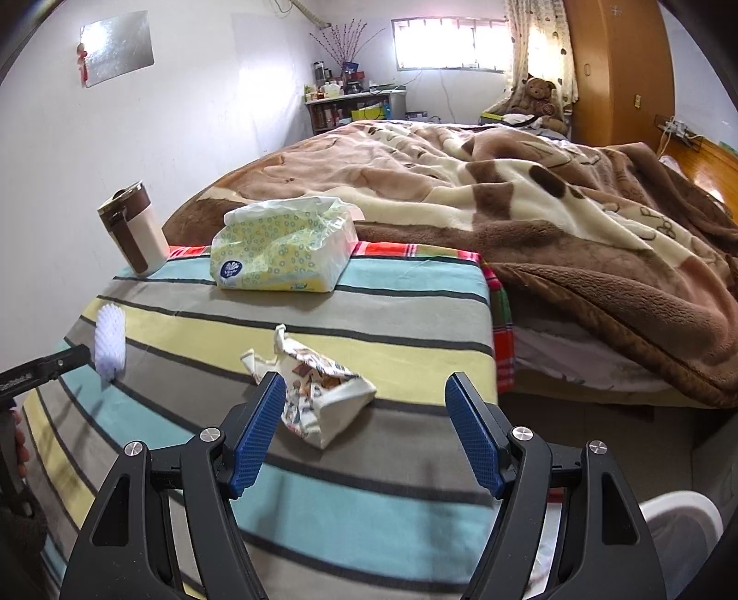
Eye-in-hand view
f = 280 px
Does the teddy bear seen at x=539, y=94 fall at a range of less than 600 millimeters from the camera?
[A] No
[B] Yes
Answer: [A]
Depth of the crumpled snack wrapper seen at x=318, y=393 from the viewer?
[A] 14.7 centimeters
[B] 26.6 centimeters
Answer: [A]
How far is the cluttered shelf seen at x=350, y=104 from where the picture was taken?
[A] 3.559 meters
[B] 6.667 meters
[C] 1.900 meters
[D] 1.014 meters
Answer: [C]
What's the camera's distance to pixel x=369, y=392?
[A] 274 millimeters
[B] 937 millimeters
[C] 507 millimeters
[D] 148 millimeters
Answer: [D]
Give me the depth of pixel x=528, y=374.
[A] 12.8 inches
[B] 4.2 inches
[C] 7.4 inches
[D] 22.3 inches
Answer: [A]
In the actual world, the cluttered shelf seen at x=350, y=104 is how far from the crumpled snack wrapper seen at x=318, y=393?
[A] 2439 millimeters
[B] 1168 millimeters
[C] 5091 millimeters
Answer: [A]
